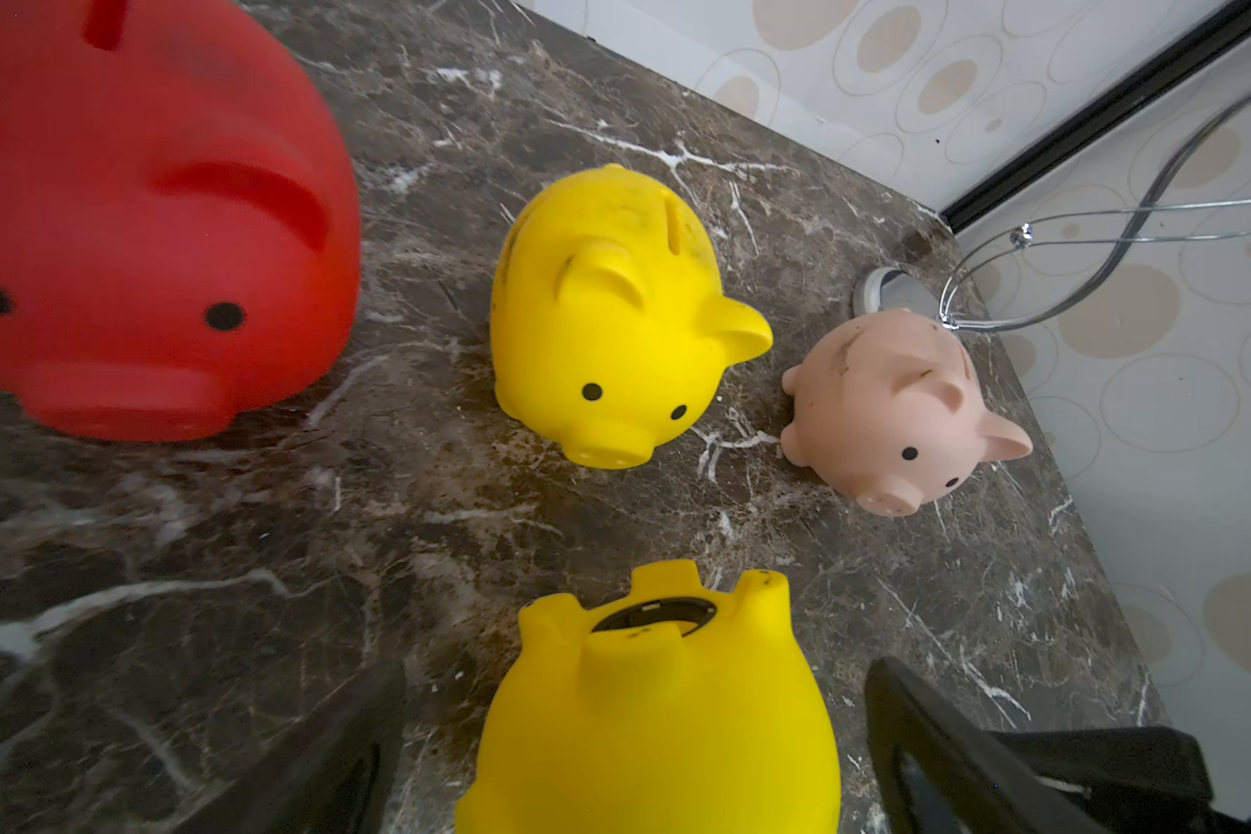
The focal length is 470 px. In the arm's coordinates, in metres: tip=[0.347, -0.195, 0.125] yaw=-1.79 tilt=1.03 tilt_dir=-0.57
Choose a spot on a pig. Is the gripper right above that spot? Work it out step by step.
Pig: pixel (621, 333)
Spot straight below the gripper: (565, 681)
Error right in the picture ≈ 0.008 m
Error up in the picture ≈ 0.098 m
Picture right, in the arm's axes = (cos(yaw), sin(yaw)) = (cos(-1.79), sin(-1.79)) = (-0.217, -0.976)
Picture up, in the arm's axes = (-sin(yaw), cos(yaw)) = (0.976, -0.217)
Move = error right · picture right + error up · picture up = 0.008 · (-0.217, -0.976) + 0.098 · (0.976, -0.217) = (0.094, -0.029) m
Target = tip + move = (0.347, -0.195) + (0.094, -0.029) = (0.441, -0.224) m
Distance to move = √(0.094² + (-0.029)²) = 0.098 m
Lined up (within 0.02 m)? 0.098 ≥ 0.02, so no
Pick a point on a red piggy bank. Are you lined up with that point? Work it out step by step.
Red piggy bank: pixel (165, 196)
Spot straight below the gripper: (565, 681)
Error right in the picture ≈ -0.105 m
Error up in the picture ≈ 0.086 m
Picture right, in the arm's axes = (cos(yaw), sin(yaw)) = (cos(-1.79), sin(-1.79)) = (-0.217, -0.976)
Picture up, in the arm's axes = (-sin(yaw), cos(yaw)) = (0.976, -0.217)
Move = error right · picture right + error up · picture up = -0.105 · (-0.217, -0.976) + 0.086 · (0.976, -0.217) = (0.107, 0.084) m
Target = tip + move = (0.347, -0.195) + (0.107, 0.084) = (0.454, -0.111) m
Distance to move = √(0.107² + 0.084²) = 0.136 m
Lined up (within 0.02 m)? 0.136 ≥ 0.02, so no
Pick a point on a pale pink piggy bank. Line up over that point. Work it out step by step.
Pale pink piggy bank: pixel (892, 429)
Spot straight below the gripper: (565, 681)
Error right in the picture ≈ 0.179 m
Error up in the picture ≈ 0.111 m
Picture right, in the arm's axes = (cos(yaw), sin(yaw)) = (cos(-1.79), sin(-1.79)) = (-0.217, -0.976)
Picture up, in the arm's axes = (-sin(yaw), cos(yaw)) = (0.976, -0.217)
Move = error right · picture right + error up · picture up = 0.179 · (-0.217, -0.976) + 0.111 · (0.976, -0.217) = (0.069, -0.199) m
Target = tip + move = (0.347, -0.195) + (0.069, -0.199) = (0.416, -0.394) m
Distance to move = √(0.069² + (-0.199)²) = 0.211 m
Lined up to begin with (within 0.02 m)? 0.211 ≥ 0.02, so no
